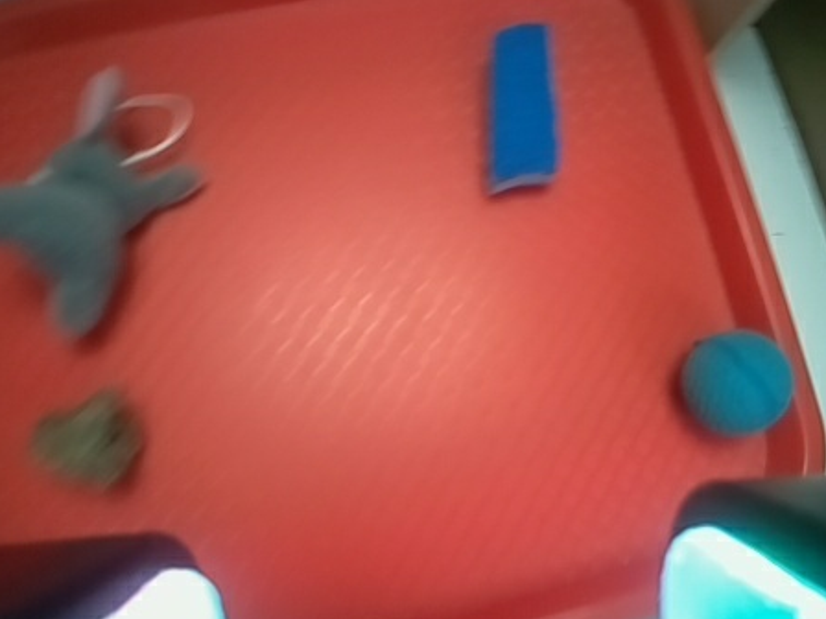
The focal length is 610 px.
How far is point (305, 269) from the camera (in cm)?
24.5
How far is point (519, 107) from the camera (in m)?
0.245
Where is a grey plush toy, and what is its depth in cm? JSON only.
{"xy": [76, 221], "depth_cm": 20.2}
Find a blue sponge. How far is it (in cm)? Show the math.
Position in the image: (522, 109)
Edge pixels: (489, 108), (555, 108)
Size in the image = 555 - 489 = 66 px
Real size: about 2.7 cm
Distance = focal length * real size / size in the image = 610 * 2.7 / 66 = 25.0 cm
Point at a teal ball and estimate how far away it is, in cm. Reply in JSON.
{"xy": [740, 380], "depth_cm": 22.5}
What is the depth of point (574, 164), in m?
0.265
